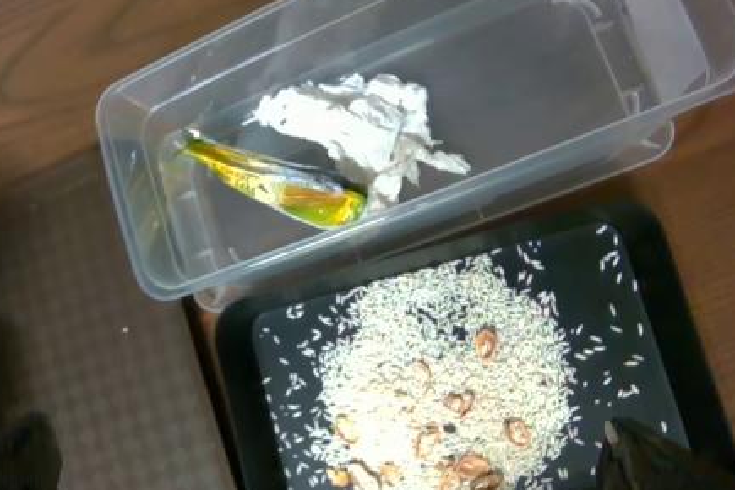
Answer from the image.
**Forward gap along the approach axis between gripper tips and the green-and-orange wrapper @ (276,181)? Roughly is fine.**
roughly 28 centimeters

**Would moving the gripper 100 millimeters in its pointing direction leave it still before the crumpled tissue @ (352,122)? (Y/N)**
Y

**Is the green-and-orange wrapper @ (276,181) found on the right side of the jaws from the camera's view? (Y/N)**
N

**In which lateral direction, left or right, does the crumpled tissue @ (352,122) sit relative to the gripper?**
right

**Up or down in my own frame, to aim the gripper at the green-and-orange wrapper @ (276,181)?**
down

